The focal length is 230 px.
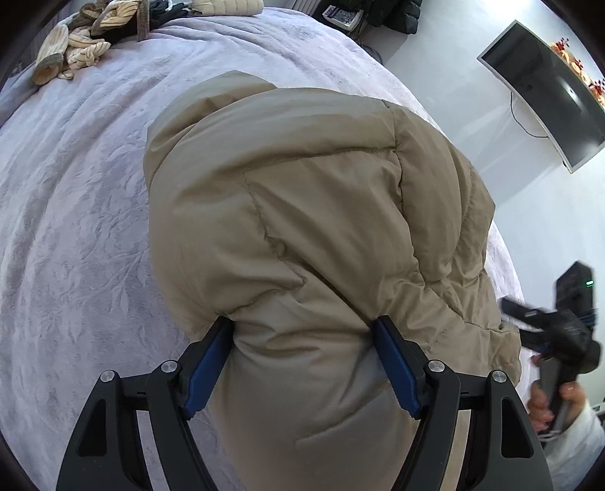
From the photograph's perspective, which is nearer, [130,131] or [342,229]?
[342,229]

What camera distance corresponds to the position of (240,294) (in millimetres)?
104

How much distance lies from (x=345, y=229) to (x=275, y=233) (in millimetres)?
32

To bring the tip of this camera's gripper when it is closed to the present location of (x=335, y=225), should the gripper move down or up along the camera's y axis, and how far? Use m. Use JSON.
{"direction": "up", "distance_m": 0.049}

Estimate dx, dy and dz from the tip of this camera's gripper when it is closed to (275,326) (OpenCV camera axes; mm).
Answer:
(-13, -4, -31)

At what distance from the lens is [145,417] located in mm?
132

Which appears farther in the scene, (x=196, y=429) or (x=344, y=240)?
(x=196, y=429)

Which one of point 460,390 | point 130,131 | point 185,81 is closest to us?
point 460,390

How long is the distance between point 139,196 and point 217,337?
0.202 metres

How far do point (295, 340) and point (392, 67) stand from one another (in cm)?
187.4

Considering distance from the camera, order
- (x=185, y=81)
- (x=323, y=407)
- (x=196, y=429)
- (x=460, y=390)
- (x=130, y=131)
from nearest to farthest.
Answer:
1. (x=460, y=390)
2. (x=323, y=407)
3. (x=196, y=429)
4. (x=130, y=131)
5. (x=185, y=81)

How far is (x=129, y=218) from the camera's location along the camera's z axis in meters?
0.189

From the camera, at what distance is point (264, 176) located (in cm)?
10.2

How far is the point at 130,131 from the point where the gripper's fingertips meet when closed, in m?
0.333

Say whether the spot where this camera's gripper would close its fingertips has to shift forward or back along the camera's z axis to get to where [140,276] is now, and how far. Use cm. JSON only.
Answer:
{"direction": "forward", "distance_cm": 4.6}

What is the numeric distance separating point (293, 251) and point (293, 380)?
0.195 feet

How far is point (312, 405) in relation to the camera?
9.3cm

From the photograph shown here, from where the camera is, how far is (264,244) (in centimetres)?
10.3

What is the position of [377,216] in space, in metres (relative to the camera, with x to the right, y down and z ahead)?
(0.036, -0.020, 0.108)

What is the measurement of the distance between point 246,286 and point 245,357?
0.037 metres

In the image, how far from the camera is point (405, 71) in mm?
1105

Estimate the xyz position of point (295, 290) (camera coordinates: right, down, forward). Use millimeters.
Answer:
(-4, 15, 103)

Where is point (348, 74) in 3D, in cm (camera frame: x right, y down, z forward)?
(11.0, -45.4, 44.4)

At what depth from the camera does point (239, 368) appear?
10.7 cm

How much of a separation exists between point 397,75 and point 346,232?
176.9cm

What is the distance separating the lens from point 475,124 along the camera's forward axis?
2.869ft

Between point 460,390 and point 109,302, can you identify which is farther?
point 109,302
